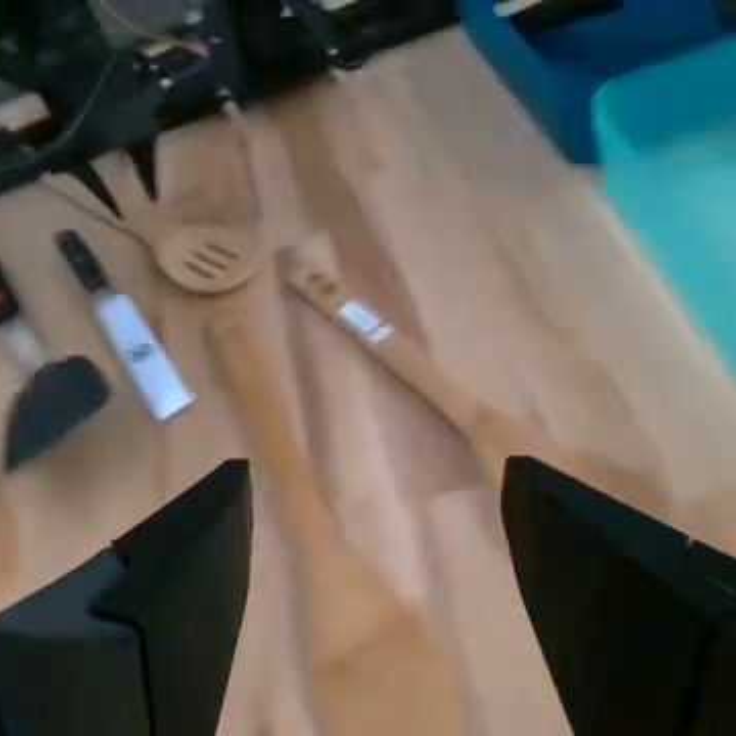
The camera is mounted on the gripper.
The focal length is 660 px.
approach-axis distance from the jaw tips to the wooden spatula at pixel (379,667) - 145 mm
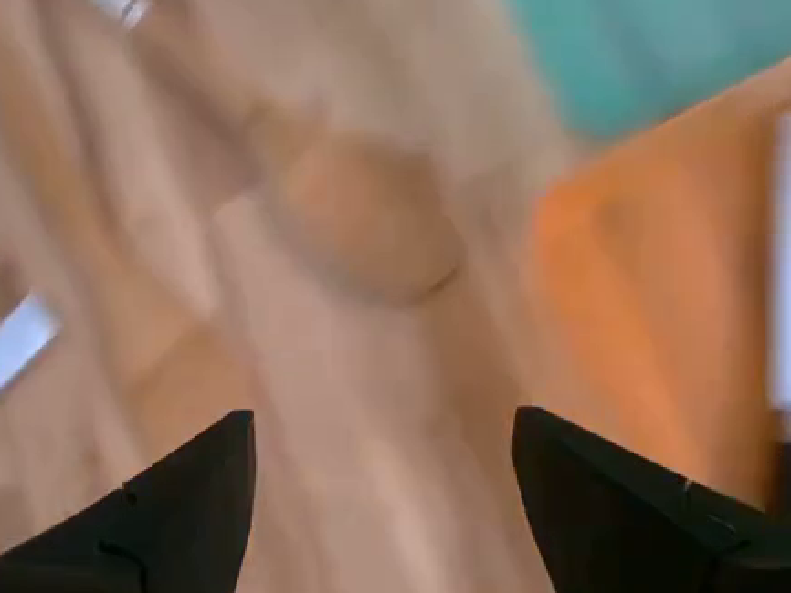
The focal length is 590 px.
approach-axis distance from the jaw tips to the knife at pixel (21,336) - 189 mm
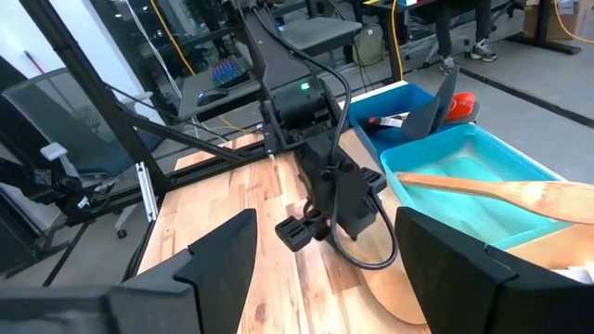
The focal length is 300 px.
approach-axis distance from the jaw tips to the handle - 331 mm
